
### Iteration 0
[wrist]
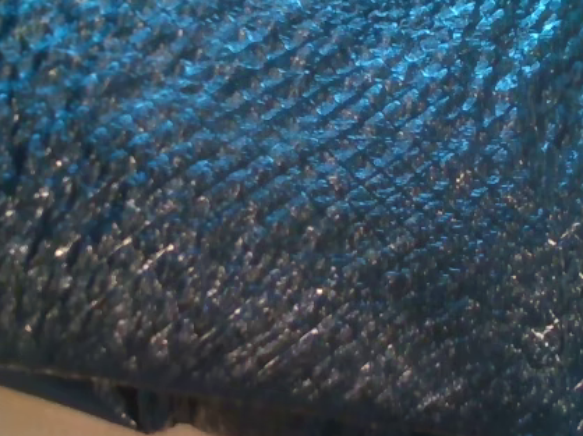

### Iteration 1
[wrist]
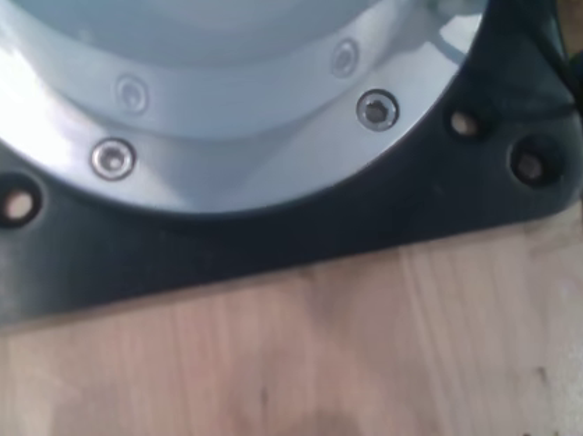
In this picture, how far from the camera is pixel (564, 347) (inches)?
approx. 7.3 inches
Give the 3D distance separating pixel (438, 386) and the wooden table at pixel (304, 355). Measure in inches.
approx. 1.2 inches
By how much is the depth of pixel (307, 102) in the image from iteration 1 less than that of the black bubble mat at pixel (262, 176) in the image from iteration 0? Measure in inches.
3.0 inches
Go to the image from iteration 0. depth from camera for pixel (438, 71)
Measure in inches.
approx. 11.0 inches
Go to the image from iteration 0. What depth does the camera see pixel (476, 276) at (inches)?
approx. 9.7 inches
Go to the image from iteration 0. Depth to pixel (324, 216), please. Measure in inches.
approx. 9.6 inches
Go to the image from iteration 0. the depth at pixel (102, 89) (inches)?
approx. 9.8 inches
